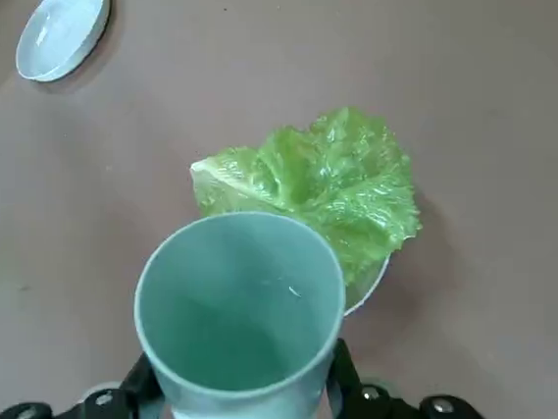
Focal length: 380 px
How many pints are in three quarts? There are six pints in three quarts.
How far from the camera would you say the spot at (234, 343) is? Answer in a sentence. That's 16.7cm.
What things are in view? A cup, lettuce on a dish, another pale dish, and black gripper parts
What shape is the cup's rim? Round
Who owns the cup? Can't tell from the photo.
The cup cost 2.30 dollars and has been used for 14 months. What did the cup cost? 2.30 dollars
